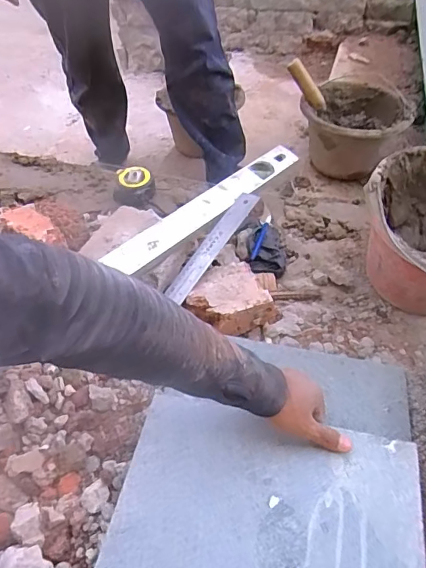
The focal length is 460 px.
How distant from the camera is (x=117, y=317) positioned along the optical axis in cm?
30.7

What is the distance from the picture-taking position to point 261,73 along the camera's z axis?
187.6 centimetres

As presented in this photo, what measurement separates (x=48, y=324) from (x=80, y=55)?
1.169 meters

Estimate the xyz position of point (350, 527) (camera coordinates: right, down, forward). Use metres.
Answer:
(0.135, 0.239, 0.452)

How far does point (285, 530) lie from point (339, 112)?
1055 millimetres

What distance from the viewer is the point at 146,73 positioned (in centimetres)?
217.9

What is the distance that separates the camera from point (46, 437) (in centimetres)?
55.3

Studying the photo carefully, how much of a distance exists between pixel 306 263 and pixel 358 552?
1.502 ft

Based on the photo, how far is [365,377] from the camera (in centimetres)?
60.2

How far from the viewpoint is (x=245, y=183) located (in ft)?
2.584

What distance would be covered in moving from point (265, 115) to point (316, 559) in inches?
58.58

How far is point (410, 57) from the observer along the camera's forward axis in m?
1.709

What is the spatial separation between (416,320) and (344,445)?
11.06 inches

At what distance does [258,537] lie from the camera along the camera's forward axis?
1.464ft

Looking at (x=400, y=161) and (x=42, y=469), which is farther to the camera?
(x=400, y=161)

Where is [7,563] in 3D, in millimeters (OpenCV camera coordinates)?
(-194, 263, 432)

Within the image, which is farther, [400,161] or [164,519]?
[400,161]

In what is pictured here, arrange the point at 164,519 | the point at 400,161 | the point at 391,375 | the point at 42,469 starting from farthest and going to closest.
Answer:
the point at 400,161 → the point at 391,375 → the point at 42,469 → the point at 164,519

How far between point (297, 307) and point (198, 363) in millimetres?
384

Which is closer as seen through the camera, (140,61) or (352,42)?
(352,42)

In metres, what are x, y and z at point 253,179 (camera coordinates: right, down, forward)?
(0.070, -0.180, 0.794)

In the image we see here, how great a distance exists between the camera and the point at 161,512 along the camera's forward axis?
463 mm

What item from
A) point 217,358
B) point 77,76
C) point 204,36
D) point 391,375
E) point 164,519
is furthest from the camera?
point 77,76
